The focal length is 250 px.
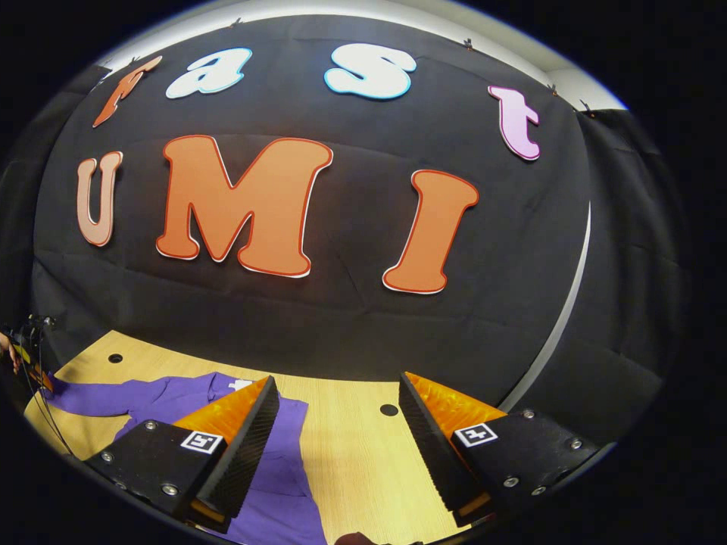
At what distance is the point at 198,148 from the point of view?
0.336 meters

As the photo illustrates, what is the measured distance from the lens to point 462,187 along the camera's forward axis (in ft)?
1.531

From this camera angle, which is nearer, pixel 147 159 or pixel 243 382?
pixel 147 159

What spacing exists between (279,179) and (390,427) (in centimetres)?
70.9

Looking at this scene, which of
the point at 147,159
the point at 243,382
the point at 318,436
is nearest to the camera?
the point at 147,159

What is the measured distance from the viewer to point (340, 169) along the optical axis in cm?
41.1

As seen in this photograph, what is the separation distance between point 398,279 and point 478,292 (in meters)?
0.241

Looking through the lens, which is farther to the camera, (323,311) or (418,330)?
(418,330)

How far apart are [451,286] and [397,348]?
241mm

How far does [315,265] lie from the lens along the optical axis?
0.481 metres

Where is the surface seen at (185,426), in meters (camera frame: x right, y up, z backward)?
(-0.074, -0.077, -0.063)

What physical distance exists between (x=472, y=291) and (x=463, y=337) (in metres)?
0.173

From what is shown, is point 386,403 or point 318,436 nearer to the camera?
point 318,436

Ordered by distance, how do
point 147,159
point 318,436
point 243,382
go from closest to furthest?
point 147,159 < point 318,436 < point 243,382

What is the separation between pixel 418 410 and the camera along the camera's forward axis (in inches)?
4.07

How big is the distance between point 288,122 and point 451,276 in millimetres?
513

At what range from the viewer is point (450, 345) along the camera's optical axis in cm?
66.2

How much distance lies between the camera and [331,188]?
1.384 feet

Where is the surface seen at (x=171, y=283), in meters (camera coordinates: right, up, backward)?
(-0.447, -0.027, -0.442)

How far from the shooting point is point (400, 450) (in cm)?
43.7

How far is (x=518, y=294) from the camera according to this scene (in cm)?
61.9

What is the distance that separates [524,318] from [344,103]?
32.36 inches

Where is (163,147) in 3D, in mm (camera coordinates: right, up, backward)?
(-406, 312, -313)
